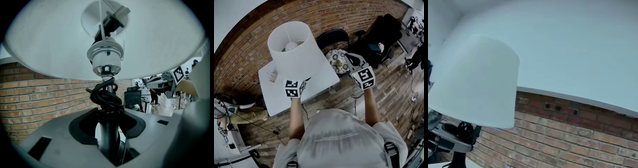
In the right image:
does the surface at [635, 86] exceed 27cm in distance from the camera yes
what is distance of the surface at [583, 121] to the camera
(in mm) 580mm
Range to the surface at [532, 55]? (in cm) 78cm
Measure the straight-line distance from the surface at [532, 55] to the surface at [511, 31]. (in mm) 423mm
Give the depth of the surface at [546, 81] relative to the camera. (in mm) 639mm
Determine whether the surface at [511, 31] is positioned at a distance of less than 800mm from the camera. no
